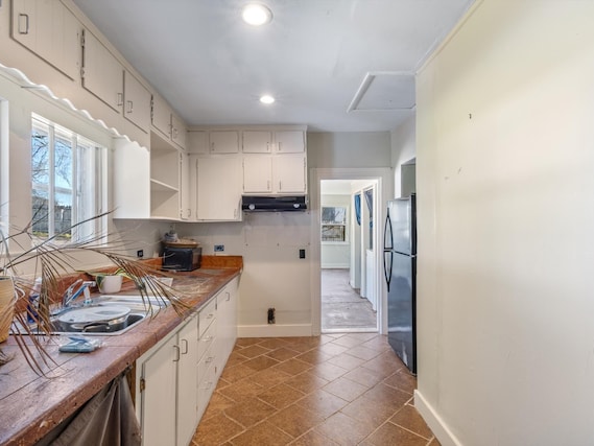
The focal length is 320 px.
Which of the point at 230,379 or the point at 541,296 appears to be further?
the point at 230,379

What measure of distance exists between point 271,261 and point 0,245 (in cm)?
261

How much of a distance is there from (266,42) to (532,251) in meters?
1.79

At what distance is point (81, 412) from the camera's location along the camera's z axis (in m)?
0.97

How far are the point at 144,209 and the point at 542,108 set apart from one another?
2.57 meters

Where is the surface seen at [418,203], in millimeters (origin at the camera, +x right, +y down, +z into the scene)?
(871, -143, 2289)

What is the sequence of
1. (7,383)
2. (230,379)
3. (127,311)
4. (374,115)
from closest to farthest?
(7,383)
(127,311)
(230,379)
(374,115)

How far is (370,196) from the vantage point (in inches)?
229

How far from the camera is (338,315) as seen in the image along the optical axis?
4831 millimetres

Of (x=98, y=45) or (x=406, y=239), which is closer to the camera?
(x=98, y=45)

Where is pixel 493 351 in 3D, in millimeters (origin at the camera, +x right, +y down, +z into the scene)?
(899, 589, 1462)

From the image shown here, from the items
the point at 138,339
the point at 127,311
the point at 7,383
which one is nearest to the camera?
the point at 7,383

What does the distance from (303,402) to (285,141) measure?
2.62 m

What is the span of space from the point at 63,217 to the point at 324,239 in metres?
7.57

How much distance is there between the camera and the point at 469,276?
5.43 feet

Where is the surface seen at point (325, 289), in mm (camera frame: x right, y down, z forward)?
(603, 1438, 6807)

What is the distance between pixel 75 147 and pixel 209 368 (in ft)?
6.19

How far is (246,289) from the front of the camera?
3.84 meters

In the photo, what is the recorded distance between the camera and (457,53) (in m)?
1.73

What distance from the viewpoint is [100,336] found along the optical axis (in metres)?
1.30

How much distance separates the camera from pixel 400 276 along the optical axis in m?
3.10

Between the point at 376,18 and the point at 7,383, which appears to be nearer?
the point at 7,383

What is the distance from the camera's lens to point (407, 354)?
2.95 m
